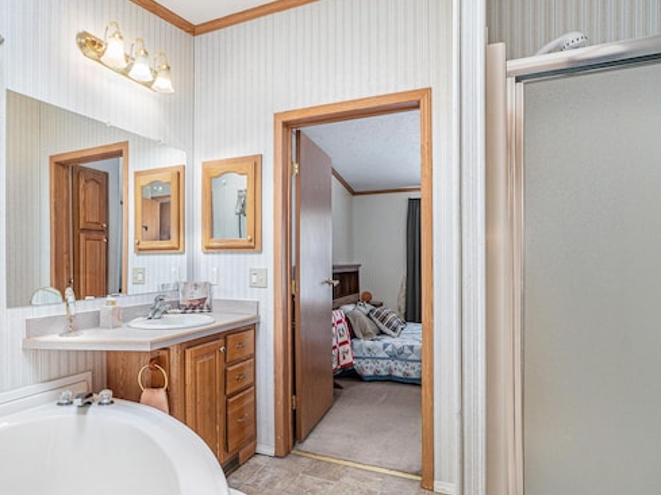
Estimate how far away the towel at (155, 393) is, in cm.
181.5
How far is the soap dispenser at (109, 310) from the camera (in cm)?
201.0
